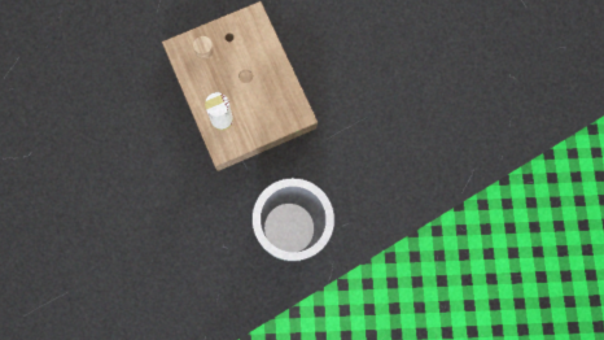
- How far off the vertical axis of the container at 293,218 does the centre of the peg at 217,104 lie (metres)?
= 0.090
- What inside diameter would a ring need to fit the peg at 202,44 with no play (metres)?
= 0.013
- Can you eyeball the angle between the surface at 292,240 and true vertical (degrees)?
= 90
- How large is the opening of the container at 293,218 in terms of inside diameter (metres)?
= 0.039
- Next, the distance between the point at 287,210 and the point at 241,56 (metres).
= 0.117
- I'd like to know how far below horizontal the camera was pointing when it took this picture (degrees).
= 80
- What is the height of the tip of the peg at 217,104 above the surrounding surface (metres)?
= 0.039
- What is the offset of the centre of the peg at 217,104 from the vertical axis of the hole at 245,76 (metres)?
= 0.037
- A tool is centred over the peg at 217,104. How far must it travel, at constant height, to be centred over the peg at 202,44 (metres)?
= 0.055
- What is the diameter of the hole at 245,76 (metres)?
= 0.011
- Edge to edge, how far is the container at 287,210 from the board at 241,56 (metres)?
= 0.037
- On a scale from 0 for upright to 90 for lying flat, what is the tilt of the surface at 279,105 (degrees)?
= 90
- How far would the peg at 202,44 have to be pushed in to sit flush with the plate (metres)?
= 0.011
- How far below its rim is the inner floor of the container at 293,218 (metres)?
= 0.075
